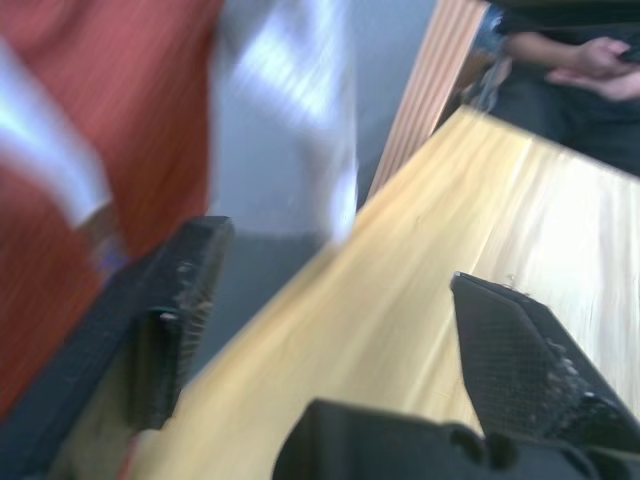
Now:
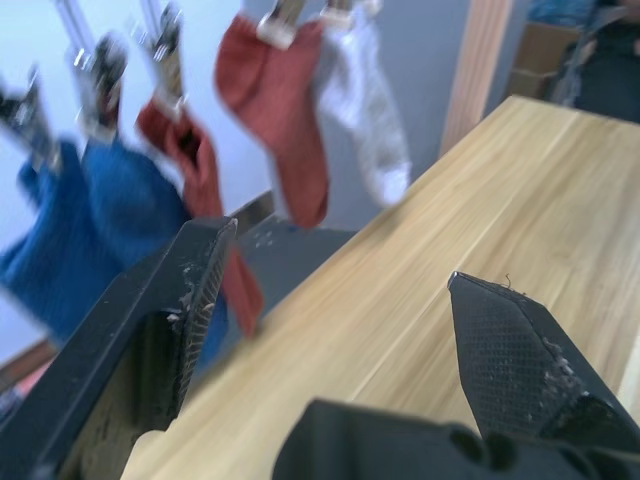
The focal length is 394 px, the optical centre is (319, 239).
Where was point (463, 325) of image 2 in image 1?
on the gripper
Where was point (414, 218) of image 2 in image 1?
[348, 272]
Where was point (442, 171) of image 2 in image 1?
[385, 200]
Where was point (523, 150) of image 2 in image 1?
[489, 181]
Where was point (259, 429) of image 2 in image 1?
out of view
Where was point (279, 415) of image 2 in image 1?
out of view
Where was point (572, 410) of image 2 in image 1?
on the gripper
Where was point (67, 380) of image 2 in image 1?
on the gripper
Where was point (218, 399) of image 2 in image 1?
out of view
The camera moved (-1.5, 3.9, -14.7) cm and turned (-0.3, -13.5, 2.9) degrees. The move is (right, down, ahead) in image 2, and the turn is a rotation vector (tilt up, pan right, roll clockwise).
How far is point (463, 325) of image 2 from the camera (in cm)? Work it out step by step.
Match in image 1: it moves with the camera, so can't triangulate
Estimated depth: about 9.7 cm
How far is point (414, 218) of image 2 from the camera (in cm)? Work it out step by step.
Match in image 1: (348, 272)
Lens distortion: small
Corrected for the turn = (348, 272) rotated by (0.3, 13.5, -2.9) degrees = (446, 267)
Disparity in y = 267 - 218 = 49 px
Pixels from centre = 267 - 239 = 28 px
Depth = (focal length * move down - pixels from centre * move ahead) / disparity = (394 * 3.9 - 28 * (-14.7)) / 49 = (1536.6 - (-411.6)) / 49 = 1948.2 / 49 = 39.8 cm
